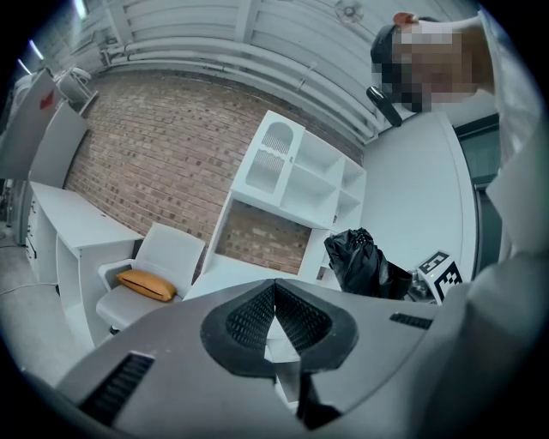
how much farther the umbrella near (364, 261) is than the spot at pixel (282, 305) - 66 millimetres
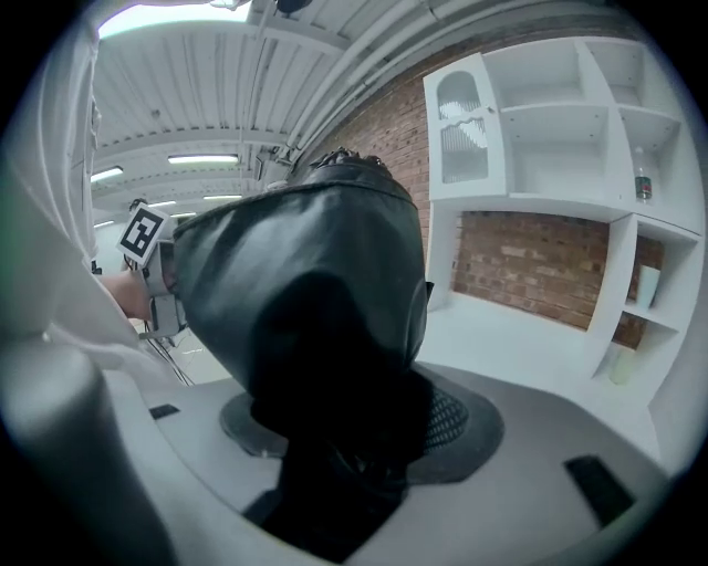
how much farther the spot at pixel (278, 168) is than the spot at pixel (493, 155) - 2481 millimetres
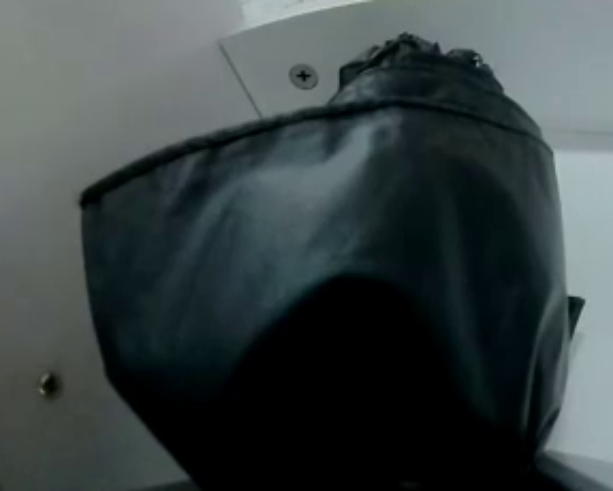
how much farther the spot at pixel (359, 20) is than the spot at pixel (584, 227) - 24 millimetres
